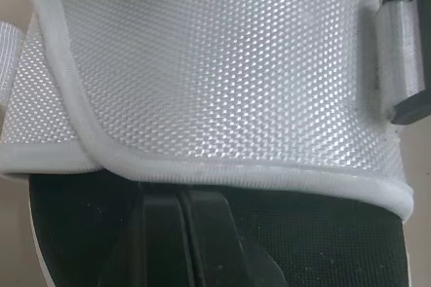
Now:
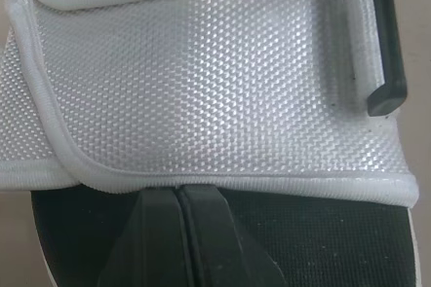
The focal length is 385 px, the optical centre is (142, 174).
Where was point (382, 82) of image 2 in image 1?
[417, 89]
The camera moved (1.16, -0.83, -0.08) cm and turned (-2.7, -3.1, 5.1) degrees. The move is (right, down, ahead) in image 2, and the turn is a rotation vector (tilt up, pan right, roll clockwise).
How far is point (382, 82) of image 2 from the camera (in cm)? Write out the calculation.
In image 1: (417, 89)
Lens distortion: small
With the camera's turn undone = (417, 89) rotated by (2.7, 3.1, -5.1) degrees = (444, 39)
Disparity in x = 444 - 382 = 62 px
Pixels from centre = 444 - 142 = 302 px
Depth = (focal length * move right - pixels from centre * move ahead) / disparity = (385 * 1.16 - 302 * (-0.08)) / 62 = (446.6 - (-24.16)) / 62 = 470.76 / 62 = 7.6 cm
